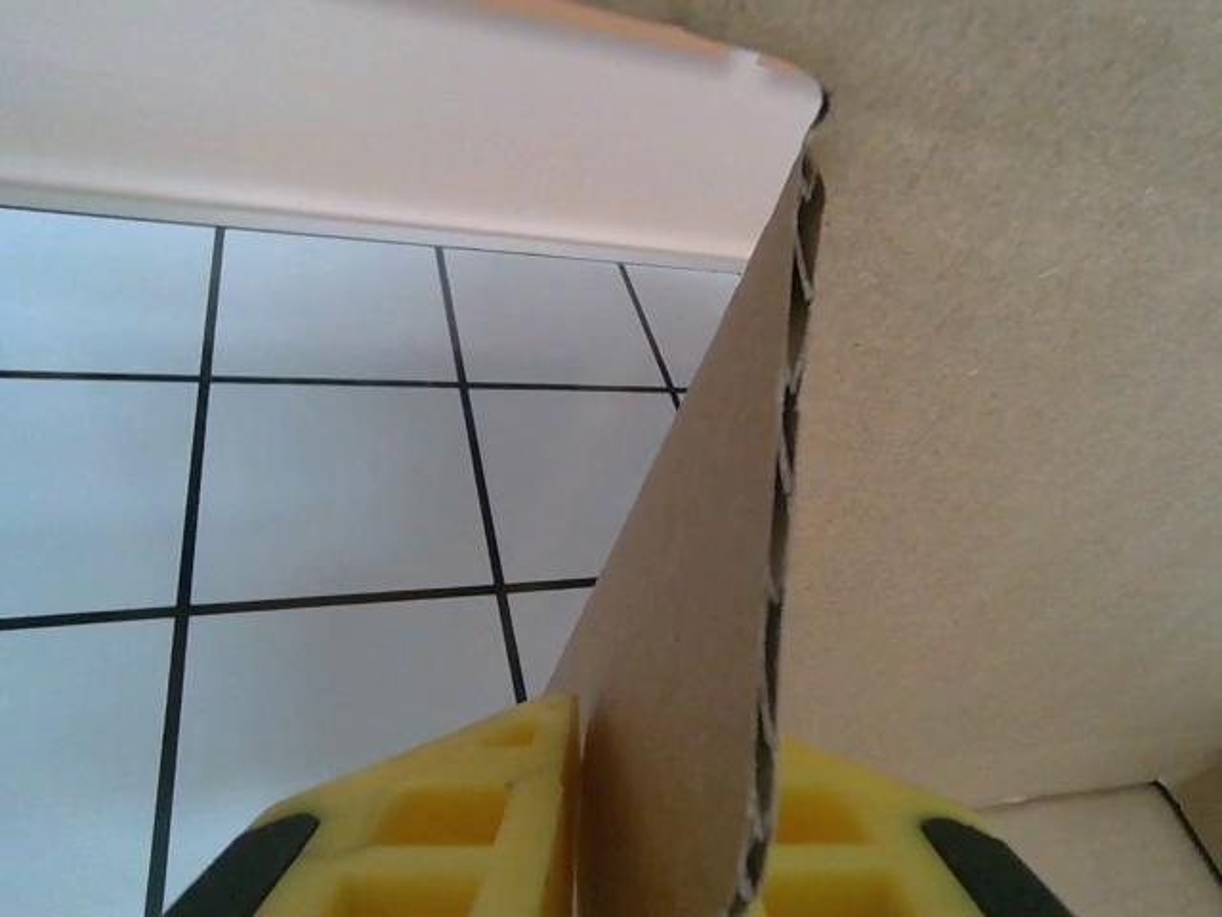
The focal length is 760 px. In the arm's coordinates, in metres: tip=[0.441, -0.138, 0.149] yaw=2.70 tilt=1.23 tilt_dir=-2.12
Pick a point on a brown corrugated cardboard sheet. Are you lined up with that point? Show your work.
Brown corrugated cardboard sheet: pixel (1003, 629)
Where the gripper would land if it went straight down: (618, 737)
Error right in the picture ≈ 0.088 m
Error up in the picture ≈ 0.041 m
Picture right, in the arm's axes = (cos(yaw), sin(yaw)) = (cos(2.70), sin(2.70)) = (-0.904, 0.427)
Picture up, in the arm's axes = (-sin(yaw), cos(yaw)) = (-0.427, -0.904)
Move = error right · picture right + error up · picture up = 0.088 · (-0.904, 0.427) + 0.041 · (-0.427, -0.904) = (-0.097, 0.001) m
New position = tip + move = (0.441, -0.138) + (-0.097, 0.001) = (0.344, -0.137) m
Length of the move = √((-0.097)² + 0.001²) = 0.097 m
Lined up (within 0.02 m)? 0.097 ≥ 0.02, so no
